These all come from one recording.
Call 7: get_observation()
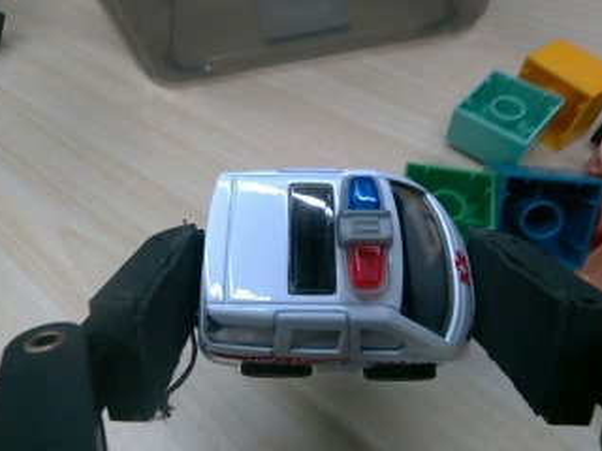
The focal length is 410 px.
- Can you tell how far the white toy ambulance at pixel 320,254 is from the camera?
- approximately 78 mm
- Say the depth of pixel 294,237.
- approximately 81 mm
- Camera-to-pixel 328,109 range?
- approximately 206 mm
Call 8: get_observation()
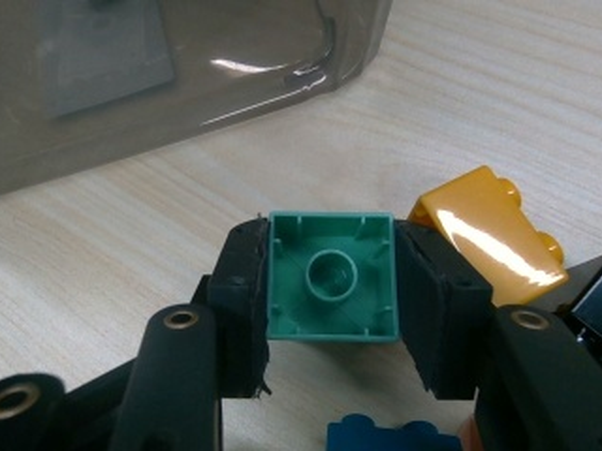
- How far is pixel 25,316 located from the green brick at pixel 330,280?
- approximately 102 mm
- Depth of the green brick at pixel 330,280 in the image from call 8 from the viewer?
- approximately 97 mm
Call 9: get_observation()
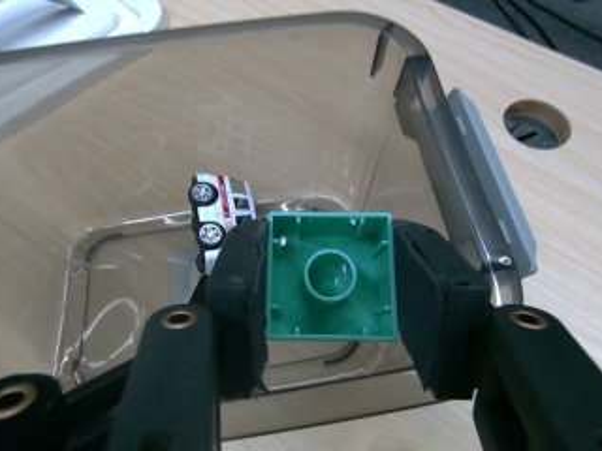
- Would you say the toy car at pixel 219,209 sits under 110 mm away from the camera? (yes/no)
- no
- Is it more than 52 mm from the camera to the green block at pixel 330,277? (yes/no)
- yes
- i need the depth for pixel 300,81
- approximately 209 mm
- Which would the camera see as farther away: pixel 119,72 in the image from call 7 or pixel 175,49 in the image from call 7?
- pixel 119,72 in the image from call 7
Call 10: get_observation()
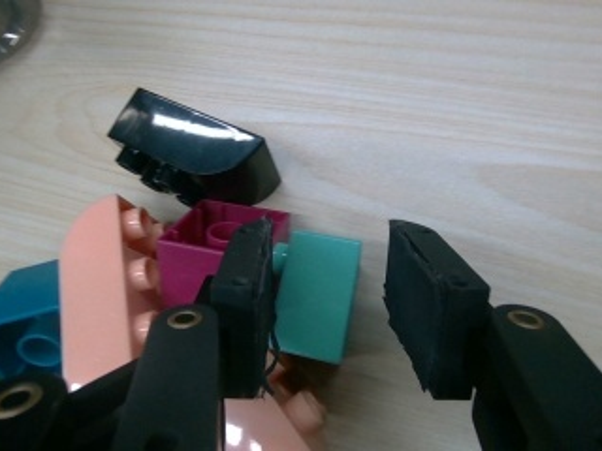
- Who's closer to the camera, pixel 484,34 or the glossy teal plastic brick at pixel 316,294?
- the glossy teal plastic brick at pixel 316,294
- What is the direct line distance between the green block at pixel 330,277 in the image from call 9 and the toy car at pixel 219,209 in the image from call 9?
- approximately 152 mm
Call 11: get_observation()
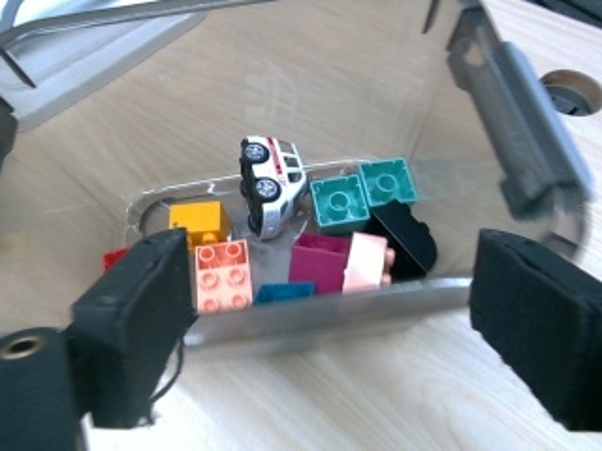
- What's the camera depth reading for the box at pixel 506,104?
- approximately 161 mm
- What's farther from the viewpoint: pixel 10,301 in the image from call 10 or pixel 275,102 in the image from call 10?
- pixel 275,102 in the image from call 10
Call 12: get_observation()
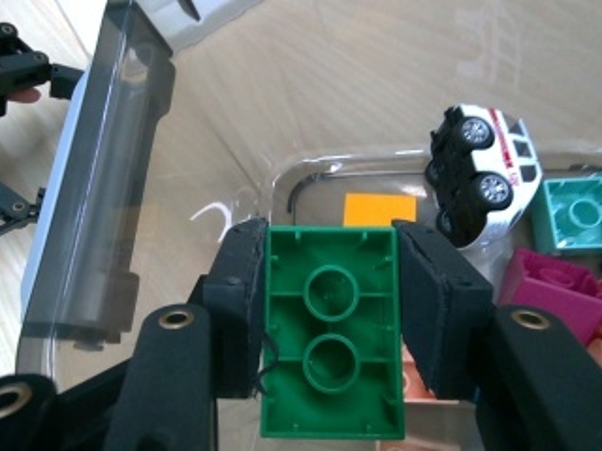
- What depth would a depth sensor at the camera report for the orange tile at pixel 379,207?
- approximately 185 mm
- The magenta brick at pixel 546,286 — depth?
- approximately 164 mm
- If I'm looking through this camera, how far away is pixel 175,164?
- approximately 154 mm
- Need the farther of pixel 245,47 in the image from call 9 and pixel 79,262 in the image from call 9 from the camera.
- pixel 79,262 in the image from call 9
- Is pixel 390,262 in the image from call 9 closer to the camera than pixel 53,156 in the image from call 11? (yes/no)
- yes
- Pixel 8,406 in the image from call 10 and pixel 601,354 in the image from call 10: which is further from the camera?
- pixel 601,354 in the image from call 10
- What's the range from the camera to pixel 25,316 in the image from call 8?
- approximately 129 mm
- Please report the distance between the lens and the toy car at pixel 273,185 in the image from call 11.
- approximately 244 mm
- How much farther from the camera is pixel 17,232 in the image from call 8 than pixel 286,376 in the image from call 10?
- 33 mm
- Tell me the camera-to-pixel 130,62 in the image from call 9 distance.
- approximately 192 mm
